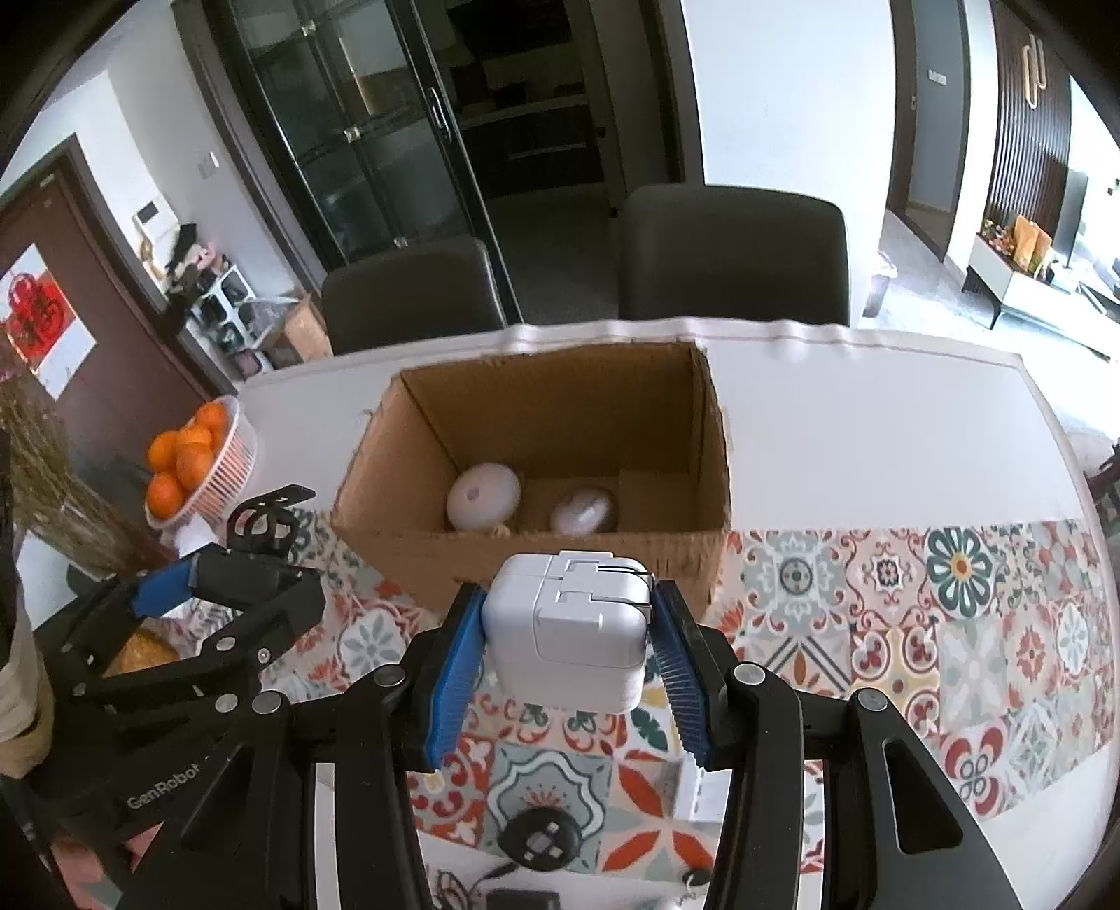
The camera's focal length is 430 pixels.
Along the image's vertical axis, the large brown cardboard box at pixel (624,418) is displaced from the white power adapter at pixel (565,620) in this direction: up.
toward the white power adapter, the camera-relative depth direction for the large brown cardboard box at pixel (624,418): closer
